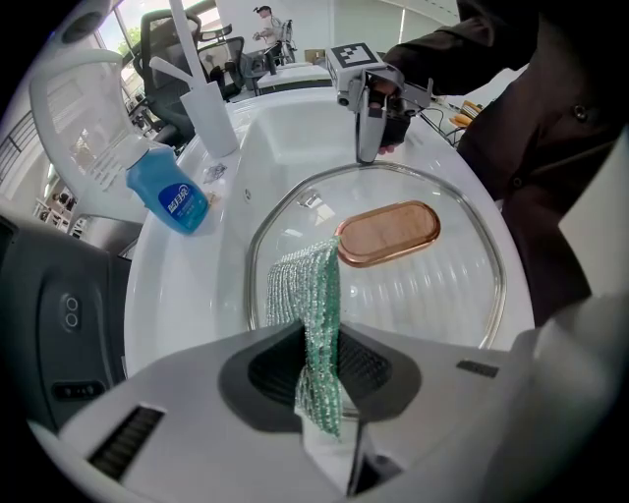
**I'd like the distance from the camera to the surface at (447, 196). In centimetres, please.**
15.9 cm.

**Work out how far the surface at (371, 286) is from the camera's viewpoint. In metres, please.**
0.153 m.

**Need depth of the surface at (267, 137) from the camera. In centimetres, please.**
31.5 cm.

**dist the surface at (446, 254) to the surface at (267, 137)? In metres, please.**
0.444 m.

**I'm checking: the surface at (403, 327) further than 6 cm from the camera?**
Yes.

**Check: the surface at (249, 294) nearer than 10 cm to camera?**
No.

